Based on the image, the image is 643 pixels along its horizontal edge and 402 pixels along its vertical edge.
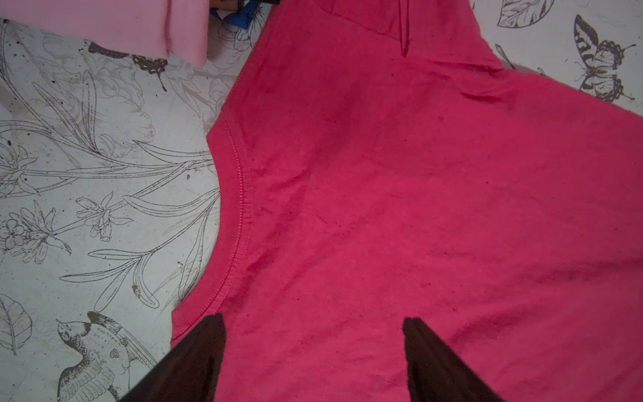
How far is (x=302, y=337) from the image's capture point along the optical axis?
8.96 inches

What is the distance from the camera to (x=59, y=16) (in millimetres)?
141

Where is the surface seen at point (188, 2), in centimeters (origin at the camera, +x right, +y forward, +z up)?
(-8.1, 14.3, 11.3)

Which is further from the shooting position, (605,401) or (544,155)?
(605,401)

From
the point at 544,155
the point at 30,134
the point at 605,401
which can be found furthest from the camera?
the point at 605,401

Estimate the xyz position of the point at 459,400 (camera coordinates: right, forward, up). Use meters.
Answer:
(0.033, 0.063, -0.045)

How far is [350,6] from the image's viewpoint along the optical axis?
0.207m

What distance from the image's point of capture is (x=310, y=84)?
209 mm

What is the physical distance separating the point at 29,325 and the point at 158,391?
0.252 m

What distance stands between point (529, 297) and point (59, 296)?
16.57 inches

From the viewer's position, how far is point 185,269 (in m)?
0.212

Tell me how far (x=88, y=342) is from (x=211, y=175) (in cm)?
16.8

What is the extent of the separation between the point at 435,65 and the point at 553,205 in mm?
170

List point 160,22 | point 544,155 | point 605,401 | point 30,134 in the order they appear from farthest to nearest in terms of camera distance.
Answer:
1. point 605,401
2. point 544,155
3. point 30,134
4. point 160,22

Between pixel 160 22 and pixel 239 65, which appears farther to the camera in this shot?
pixel 239 65

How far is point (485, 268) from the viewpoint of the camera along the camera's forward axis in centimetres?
24.2

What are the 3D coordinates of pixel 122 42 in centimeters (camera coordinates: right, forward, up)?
(-13.0, 15.4, 9.7)

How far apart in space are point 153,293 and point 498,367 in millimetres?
326

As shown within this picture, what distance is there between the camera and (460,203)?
23.4 cm

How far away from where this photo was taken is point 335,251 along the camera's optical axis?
22.3cm

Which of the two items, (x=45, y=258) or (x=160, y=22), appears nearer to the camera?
(x=160, y=22)

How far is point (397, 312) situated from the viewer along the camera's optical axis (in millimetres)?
235

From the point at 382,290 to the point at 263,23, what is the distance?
9.55 inches
